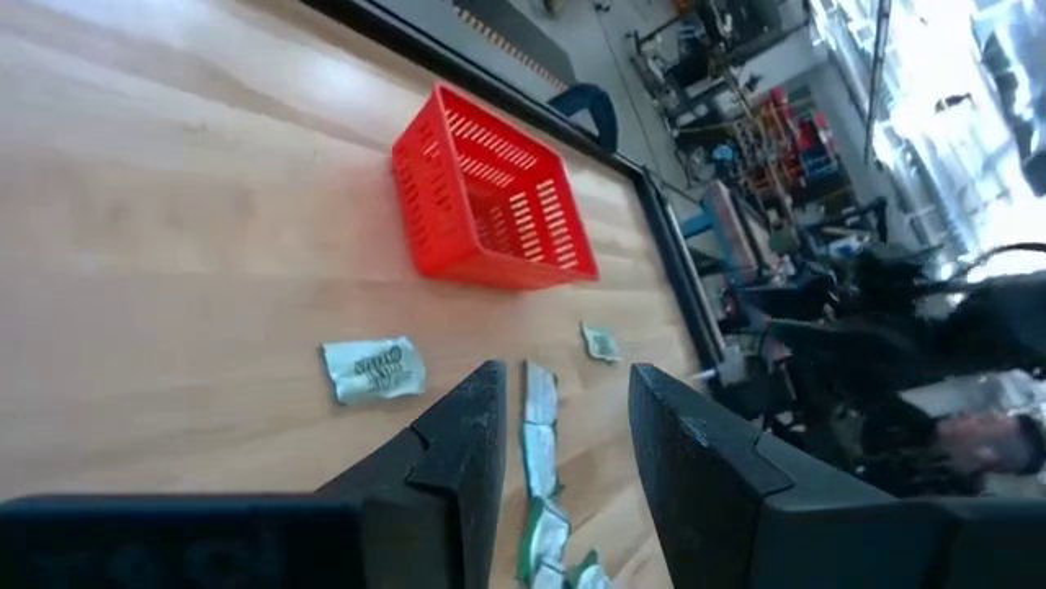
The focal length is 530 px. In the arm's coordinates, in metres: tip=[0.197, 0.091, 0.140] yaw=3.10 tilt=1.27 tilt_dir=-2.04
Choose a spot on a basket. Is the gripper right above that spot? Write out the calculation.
Basket: pixel (486, 203)
Going straight down, the gripper lands at: (199, 526)
Offset right in the picture: about 0.114 m
Offset up in the picture: about 0.272 m
Picture right, in the arm's axes = (cos(yaw), sin(yaw)) = (cos(3.10), sin(3.10)) = (-0.999, 0.042)
Picture up, in the arm's axes = (-sin(yaw), cos(yaw)) = (-0.042, -0.999)
Move = offset right * picture right + offset up * picture up = 0.114 * (-0.999, 0.042) + 0.272 * (-0.042, -0.999) = (-0.125, -0.267) m
New position = tip + move = (0.197, 0.091) + (-0.125, -0.267) = (0.072, -0.176) m
Length of the move = sqrt((-0.125)^2 + (-0.267)^2) = 0.295 m
Lined up (within 0.02 m)? 0.295 >= 0.02, so no
